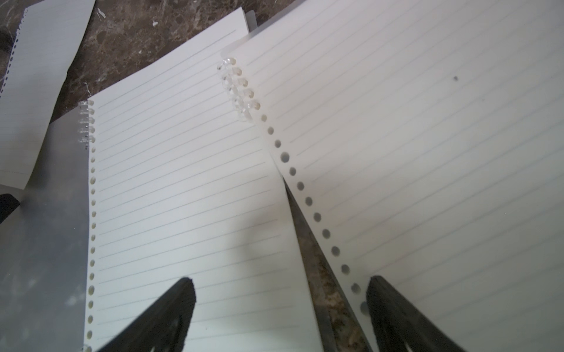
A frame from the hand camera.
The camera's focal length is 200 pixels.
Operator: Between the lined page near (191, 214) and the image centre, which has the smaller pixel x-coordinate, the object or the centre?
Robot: The object
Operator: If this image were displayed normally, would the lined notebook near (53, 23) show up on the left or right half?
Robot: Left
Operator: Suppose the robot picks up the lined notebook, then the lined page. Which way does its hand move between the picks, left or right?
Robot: Right
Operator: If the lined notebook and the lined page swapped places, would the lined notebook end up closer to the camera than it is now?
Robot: Yes
